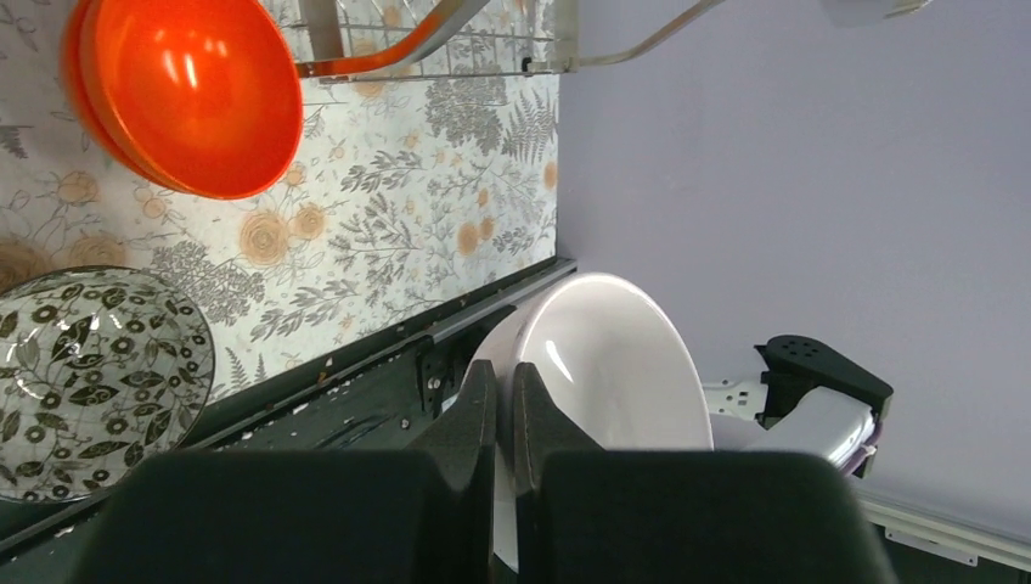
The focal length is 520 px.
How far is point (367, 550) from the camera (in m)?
0.030
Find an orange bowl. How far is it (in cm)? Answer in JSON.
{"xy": [191, 82], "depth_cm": 27.6}
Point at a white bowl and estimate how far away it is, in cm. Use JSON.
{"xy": [592, 331], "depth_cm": 20.4}
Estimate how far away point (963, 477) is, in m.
0.703
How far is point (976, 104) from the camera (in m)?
0.584
